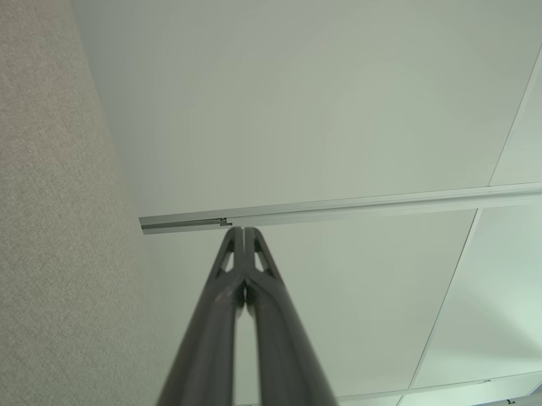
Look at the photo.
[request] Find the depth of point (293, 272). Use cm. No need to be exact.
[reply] 82
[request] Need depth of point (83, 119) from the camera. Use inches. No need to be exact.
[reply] 10
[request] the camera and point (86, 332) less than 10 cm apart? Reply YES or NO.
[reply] NO
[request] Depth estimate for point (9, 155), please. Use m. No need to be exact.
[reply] 0.17
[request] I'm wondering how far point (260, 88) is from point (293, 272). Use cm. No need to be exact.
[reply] 51
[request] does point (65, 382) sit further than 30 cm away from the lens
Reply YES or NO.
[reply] NO
